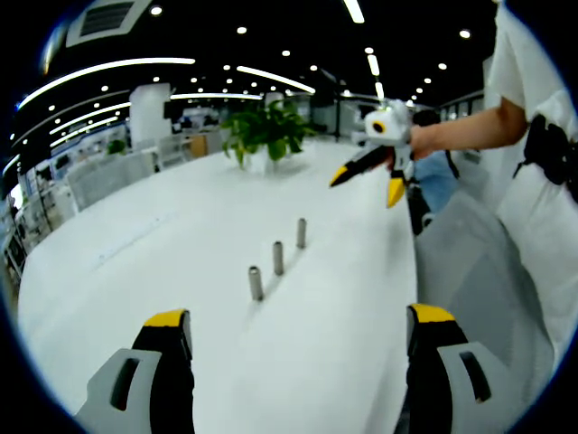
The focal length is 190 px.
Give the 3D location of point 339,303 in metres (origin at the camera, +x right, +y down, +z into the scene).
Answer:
(0.060, 0.113, 0.243)

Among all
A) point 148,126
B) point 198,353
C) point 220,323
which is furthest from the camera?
point 148,126

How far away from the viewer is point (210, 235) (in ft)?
1.220

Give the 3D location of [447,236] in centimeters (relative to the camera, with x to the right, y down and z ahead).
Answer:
(28.7, 2.8, 27.7)

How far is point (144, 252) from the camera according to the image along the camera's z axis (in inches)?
11.99

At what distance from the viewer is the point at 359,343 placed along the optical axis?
187 mm

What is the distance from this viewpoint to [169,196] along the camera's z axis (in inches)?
21.82

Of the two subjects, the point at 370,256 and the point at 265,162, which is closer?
the point at 370,256

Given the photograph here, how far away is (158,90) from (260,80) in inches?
121.46

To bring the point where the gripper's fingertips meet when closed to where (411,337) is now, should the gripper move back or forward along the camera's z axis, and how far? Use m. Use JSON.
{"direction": "back", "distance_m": 0.044}

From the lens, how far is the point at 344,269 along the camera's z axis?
0.301 m

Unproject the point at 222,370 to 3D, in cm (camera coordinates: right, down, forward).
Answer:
(-7.9, 16.2, 15.1)

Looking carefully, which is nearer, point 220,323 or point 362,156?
point 220,323

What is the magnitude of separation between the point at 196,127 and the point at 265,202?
18.299ft

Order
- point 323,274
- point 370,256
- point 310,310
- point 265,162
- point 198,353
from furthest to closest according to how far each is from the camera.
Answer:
point 265,162 > point 370,256 > point 323,274 > point 310,310 > point 198,353

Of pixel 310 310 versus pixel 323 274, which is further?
pixel 323 274

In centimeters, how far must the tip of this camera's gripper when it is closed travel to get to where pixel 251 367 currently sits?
12.0

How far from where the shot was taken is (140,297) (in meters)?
0.213

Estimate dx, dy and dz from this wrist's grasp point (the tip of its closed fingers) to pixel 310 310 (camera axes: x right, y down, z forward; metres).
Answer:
(0.016, 0.059, 0.118)

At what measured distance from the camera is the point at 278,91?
502.9cm

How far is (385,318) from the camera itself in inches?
8.43

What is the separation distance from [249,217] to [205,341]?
30.5cm

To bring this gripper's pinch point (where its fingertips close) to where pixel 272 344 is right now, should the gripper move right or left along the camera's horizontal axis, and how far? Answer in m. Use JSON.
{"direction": "left", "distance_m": 0.030}

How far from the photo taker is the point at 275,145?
26.14 inches

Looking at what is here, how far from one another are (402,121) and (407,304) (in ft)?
0.978

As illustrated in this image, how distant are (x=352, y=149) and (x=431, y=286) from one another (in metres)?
1.414

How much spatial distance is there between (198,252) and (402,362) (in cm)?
36.7
